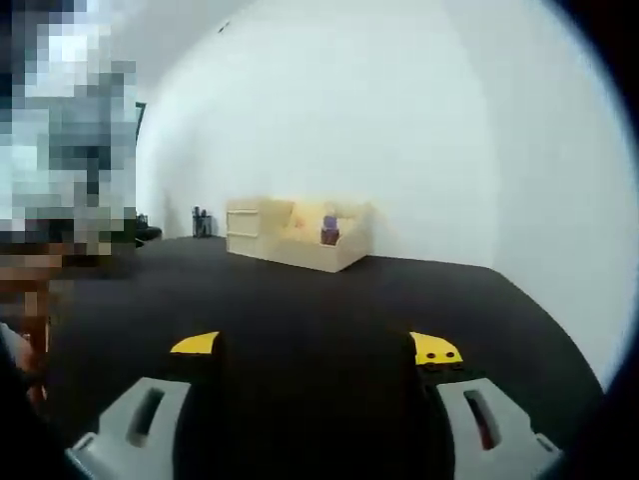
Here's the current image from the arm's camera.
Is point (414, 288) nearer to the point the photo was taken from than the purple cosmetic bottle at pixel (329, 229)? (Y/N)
Y.

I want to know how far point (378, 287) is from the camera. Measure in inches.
13.0 in.

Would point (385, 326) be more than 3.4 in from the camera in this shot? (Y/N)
Y.

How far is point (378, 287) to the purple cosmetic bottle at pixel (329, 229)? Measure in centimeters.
16.5 cm.

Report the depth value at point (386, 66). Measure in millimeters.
485 mm.

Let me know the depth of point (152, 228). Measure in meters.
1.216 m.

